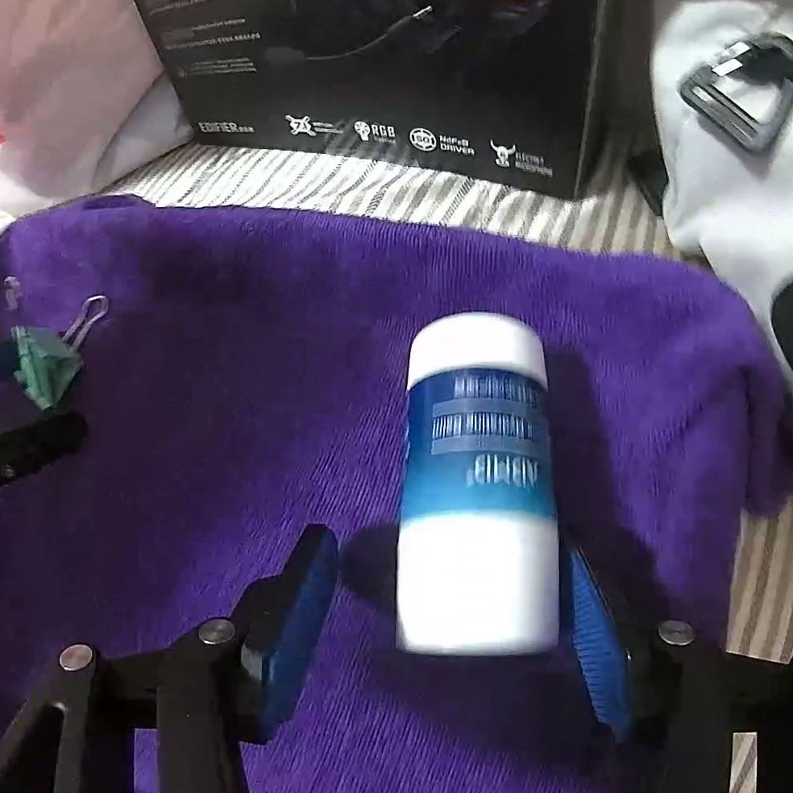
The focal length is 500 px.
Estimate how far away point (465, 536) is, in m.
0.10
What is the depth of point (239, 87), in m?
0.18
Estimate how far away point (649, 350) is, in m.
0.12
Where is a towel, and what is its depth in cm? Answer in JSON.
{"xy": [241, 387], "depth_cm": 15.4}
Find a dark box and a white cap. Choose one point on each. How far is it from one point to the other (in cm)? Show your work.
Dark box: pixel (411, 12), depth ~ 13.0 cm
White cap: pixel (469, 339), depth ~ 11.5 cm
Gap in the image plane ~ 12.2 cm
Depth gap = 13.0 - 11.5 = 1.5 cm
Total distance = sqrt(gap in the image plane**2 + depth gap**2) = sqrt(12.2**2 + 1.5**2) = 12.3 cm
